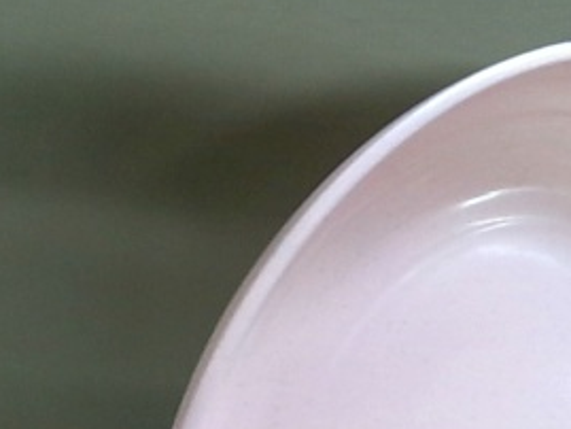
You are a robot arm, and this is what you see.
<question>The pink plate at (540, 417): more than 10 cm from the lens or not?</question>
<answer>yes</answer>
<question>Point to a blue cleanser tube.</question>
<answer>There isn't a blue cleanser tube in this view.</answer>
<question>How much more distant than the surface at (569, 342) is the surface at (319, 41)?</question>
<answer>approximately 5.3 cm</answer>
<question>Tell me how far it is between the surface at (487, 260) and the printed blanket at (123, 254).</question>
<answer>No printed blanket in view, so I can't say.</answer>
